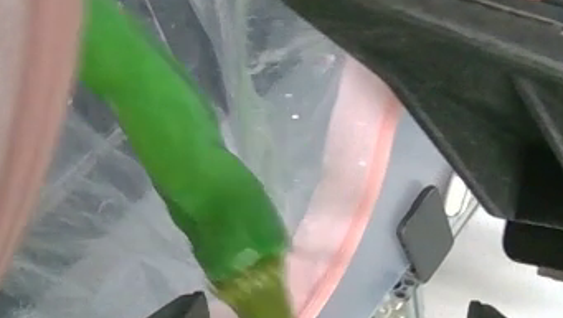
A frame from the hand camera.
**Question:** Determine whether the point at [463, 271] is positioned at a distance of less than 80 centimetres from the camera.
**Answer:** nope

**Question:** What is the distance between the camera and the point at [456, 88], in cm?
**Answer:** 11.9 centimetres

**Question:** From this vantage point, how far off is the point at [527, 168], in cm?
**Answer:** 14.2 centimetres

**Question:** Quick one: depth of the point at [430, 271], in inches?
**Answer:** 35.2 inches

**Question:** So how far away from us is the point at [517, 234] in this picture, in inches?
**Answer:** 5.9 inches

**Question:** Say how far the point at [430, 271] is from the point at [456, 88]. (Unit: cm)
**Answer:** 80.6 centimetres

